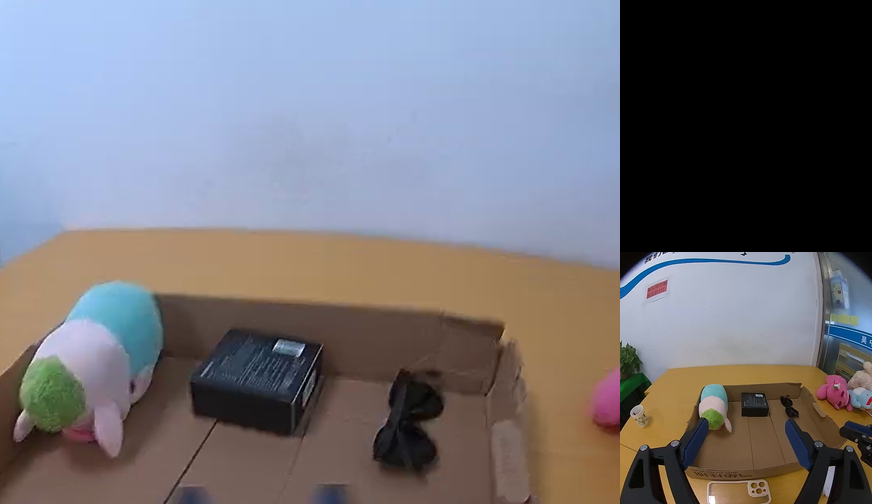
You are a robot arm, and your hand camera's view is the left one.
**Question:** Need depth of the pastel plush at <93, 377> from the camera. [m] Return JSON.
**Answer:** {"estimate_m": 0.368}

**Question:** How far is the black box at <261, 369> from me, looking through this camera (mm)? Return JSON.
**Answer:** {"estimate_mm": 437}

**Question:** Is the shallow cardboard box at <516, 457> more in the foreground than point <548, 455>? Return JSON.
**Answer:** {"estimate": true}

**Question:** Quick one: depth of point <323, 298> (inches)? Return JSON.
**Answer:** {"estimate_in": 27.1}

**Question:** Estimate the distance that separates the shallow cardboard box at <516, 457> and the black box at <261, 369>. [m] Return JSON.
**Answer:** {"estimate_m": 0.239}

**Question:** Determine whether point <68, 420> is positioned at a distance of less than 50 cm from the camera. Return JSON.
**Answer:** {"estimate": true}

